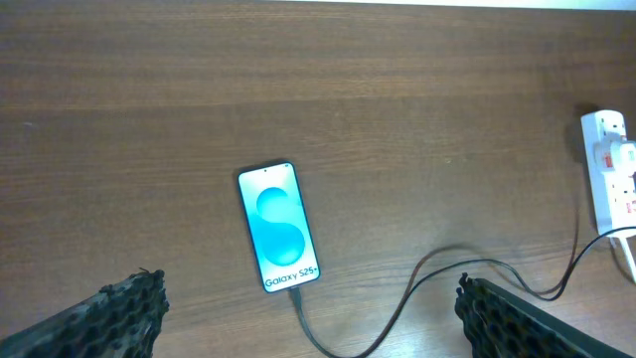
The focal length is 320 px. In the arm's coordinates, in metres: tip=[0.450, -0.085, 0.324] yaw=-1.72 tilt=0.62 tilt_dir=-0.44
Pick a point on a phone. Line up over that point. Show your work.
Phone: at (268, 183)
Spot straight below the gripper: (265, 239)
Gap right in the picture ≈ 0.002 m
Gap up in the picture ≈ 0.073 m
Picture right, in the arm's axes = (cos(yaw), sin(yaw)) = (cos(-1.72), sin(-1.72)) = (-0.149, -0.989)
Picture up, in the arm's axes = (-sin(yaw), cos(yaw)) = (0.989, -0.149)
Move = gap right × picture right + gap up × picture up = 0.002 × (-0.149, -0.989) + 0.073 × (0.989, -0.149) = (0.072, -0.013) m
New position = tip + move = (0.450, -0.085) + (0.072, -0.013) = (0.522, -0.098) m
Length of the move = √(0.072² + (-0.013)²) = 0.073 m
Lined up before moving (within 0.02 m)? 0.073 ≥ 0.02, so no
